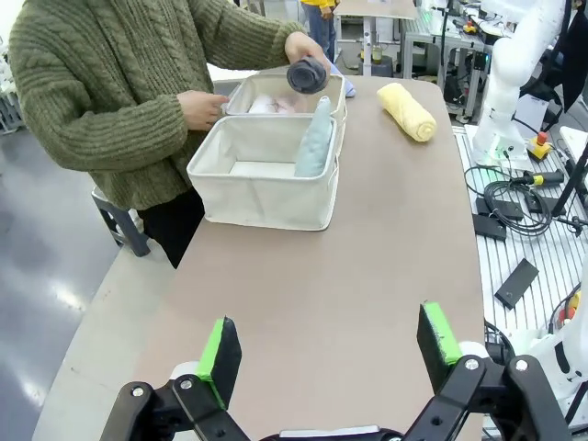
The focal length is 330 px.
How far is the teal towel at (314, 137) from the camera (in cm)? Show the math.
True span ≈ 5.2 cm
Edge pixels: (304, 135), (329, 140)
Span in the image = √((329 - 304)² + (140 - 135)²) = 25 px
Distance = focal length × true span / span in the image = 330 × 5.2 / 25 = 68.6 cm
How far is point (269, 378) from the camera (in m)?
0.49
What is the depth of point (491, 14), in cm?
208.3
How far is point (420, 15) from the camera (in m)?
2.38
